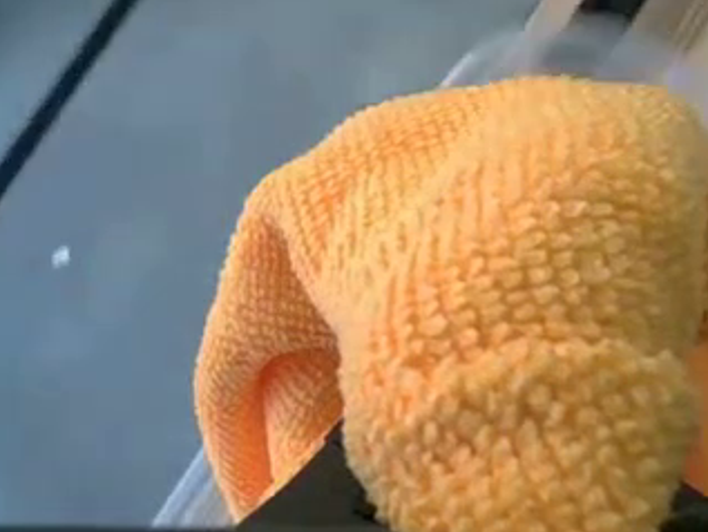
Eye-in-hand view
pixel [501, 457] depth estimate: 0.06 m
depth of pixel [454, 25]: 1.36 m
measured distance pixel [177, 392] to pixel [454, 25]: 0.88 m
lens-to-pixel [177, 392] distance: 1.42 m
